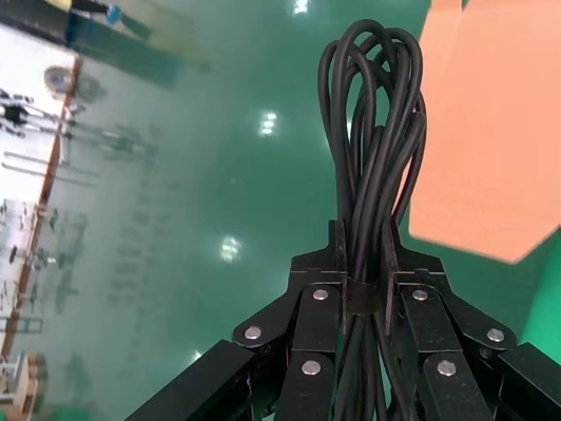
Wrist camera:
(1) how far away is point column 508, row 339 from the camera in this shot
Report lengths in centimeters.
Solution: 9.9cm
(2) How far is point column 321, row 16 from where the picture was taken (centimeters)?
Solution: 83.8cm
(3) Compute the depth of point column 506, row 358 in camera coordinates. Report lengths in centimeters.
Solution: 9.3cm
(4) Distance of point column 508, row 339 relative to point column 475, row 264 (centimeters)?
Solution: 41.5cm
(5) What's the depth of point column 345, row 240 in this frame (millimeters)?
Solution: 156mm
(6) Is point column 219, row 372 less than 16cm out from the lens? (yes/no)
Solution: yes
